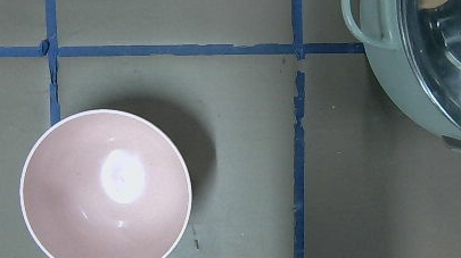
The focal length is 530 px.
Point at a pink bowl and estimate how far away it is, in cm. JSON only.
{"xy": [104, 183], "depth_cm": 51.6}
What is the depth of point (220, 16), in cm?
50.8
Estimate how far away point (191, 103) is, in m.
0.517
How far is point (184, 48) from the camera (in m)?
0.512
